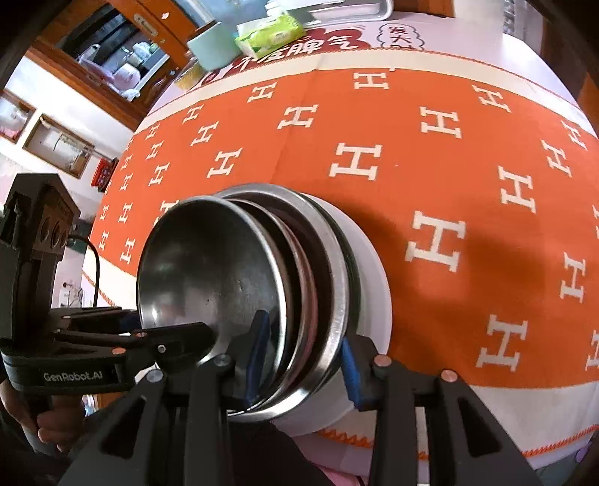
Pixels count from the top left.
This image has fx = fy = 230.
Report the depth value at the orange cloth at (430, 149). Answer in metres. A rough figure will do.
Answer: 0.18
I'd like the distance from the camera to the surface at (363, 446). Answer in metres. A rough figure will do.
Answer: 0.14
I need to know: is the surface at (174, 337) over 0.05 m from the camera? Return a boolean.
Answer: true
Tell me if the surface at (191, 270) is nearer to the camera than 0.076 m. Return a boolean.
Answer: false
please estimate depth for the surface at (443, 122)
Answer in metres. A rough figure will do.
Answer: 0.18
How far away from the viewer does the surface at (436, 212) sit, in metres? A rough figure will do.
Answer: 0.17
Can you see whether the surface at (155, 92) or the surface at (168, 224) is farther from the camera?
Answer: surface at (155, 92)
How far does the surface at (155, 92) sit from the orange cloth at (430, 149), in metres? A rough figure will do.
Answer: 1.74
